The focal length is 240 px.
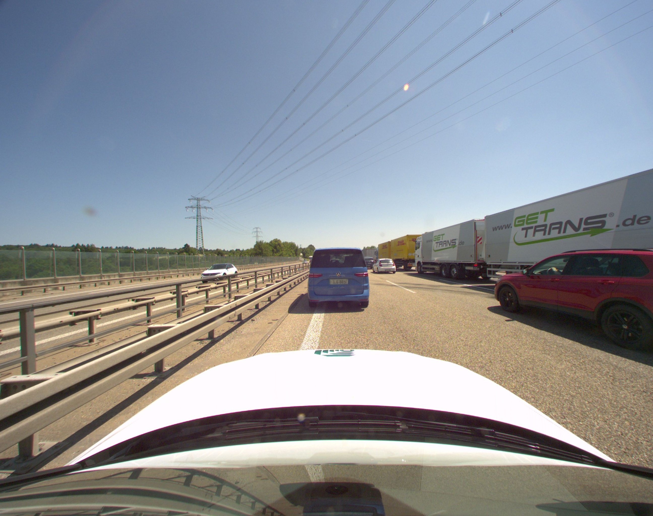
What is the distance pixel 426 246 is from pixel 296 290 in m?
14.3

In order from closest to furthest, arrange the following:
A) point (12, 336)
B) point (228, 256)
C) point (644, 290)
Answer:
point (12, 336) < point (644, 290) < point (228, 256)

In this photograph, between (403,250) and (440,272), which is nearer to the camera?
(440,272)

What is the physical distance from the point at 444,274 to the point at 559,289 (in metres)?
13.5

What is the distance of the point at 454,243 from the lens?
16250 millimetres

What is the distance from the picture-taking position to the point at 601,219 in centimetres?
737

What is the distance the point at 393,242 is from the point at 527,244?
75.0 ft

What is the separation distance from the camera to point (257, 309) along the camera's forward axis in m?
6.99

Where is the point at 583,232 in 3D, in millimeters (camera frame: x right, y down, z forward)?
(8164, -778, 7891)

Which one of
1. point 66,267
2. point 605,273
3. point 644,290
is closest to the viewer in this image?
point 644,290

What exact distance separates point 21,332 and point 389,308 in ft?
24.1

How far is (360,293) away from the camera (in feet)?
23.4

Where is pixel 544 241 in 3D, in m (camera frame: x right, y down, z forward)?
(8.25, -0.58, 9.44)

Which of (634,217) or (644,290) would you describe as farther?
(634,217)

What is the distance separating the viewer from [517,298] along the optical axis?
6.36 metres

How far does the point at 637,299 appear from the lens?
3.76 m

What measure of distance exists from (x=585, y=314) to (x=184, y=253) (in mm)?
44331

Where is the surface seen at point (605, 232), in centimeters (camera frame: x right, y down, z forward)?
(817, -70, 727)

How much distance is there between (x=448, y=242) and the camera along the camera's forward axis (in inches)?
674

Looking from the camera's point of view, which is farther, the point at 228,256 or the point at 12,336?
the point at 228,256

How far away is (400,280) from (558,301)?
11.4 metres

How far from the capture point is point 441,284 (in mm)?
13682

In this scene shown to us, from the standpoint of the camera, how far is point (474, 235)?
46.1 ft
